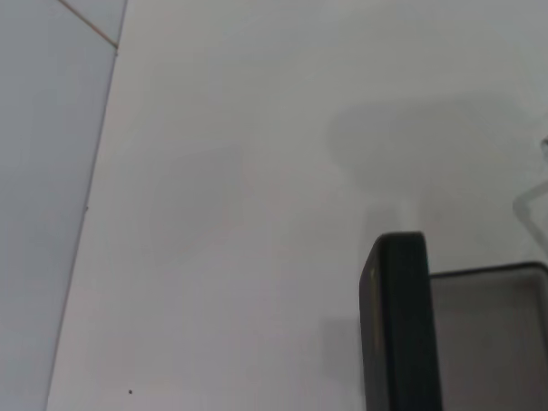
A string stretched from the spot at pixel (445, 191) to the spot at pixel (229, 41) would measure 21 centimetres.
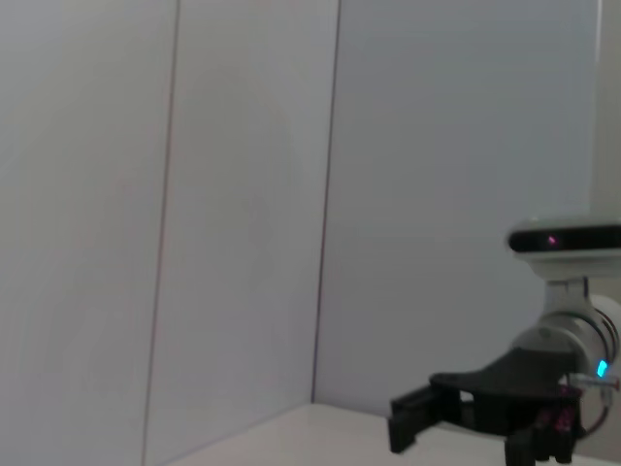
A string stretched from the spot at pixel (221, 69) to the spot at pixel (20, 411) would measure 42 centimetres.
